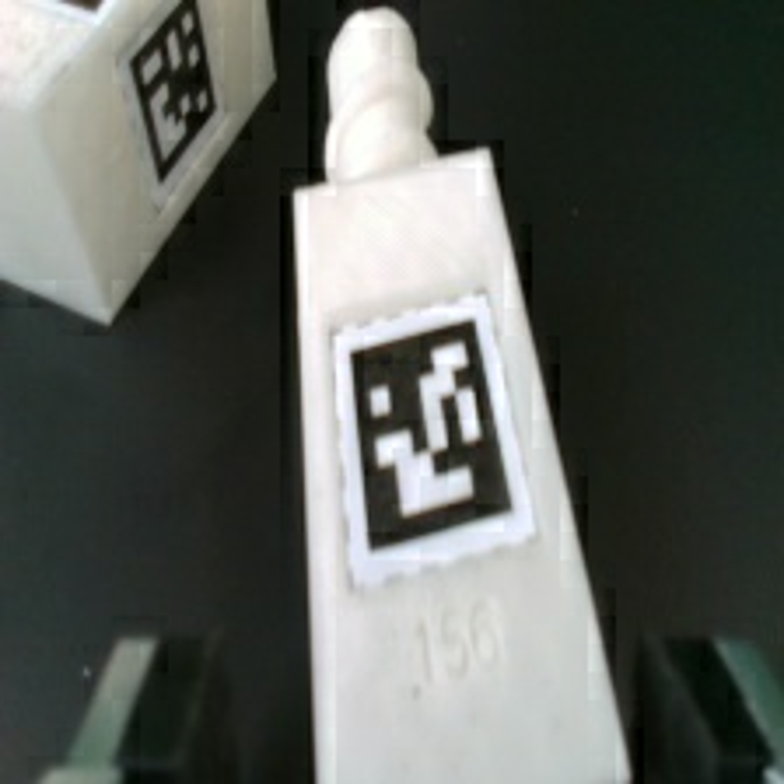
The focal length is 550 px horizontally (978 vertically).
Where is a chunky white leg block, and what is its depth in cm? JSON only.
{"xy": [456, 635], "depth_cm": 6.8}
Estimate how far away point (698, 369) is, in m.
0.124
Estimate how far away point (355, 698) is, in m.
0.065
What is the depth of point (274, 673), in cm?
10.1
